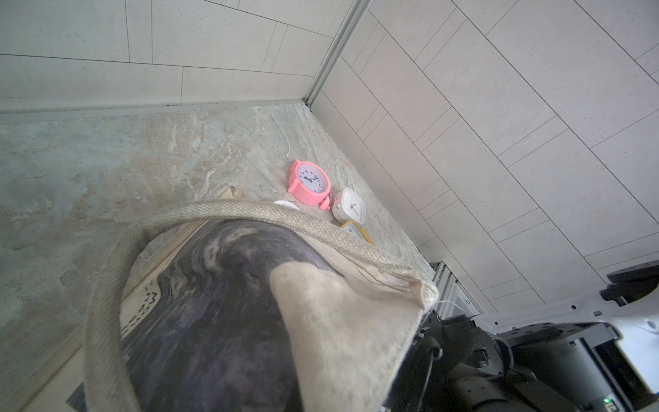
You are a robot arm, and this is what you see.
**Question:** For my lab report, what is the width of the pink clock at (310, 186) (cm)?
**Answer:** 10.8 centimetres.

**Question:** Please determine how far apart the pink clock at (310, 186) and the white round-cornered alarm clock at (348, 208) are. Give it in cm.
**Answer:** 11.4 centimetres.

